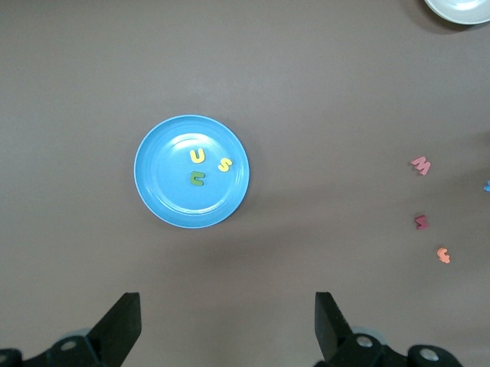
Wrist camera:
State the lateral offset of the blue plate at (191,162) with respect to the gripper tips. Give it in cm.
8.9 to the left
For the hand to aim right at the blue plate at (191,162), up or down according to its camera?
up
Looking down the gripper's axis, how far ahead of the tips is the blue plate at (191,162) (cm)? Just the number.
36.9
